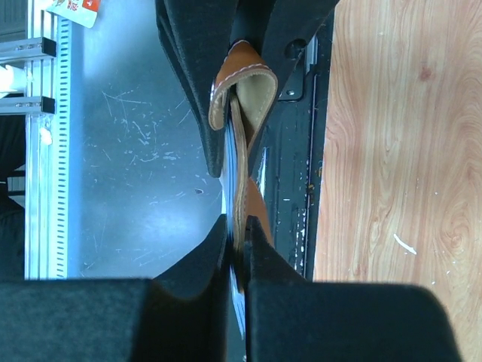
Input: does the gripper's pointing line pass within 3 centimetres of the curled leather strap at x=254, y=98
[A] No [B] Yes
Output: [A] No
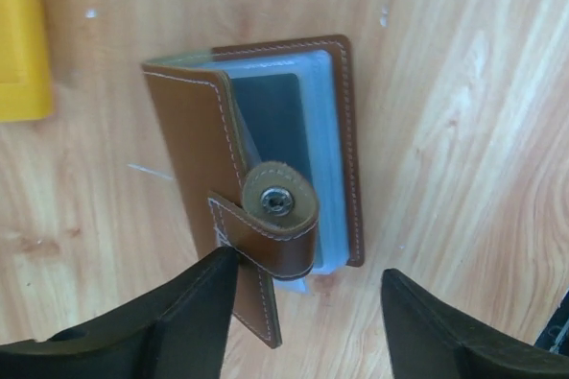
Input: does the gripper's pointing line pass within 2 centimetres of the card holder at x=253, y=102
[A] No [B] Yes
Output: [A] No
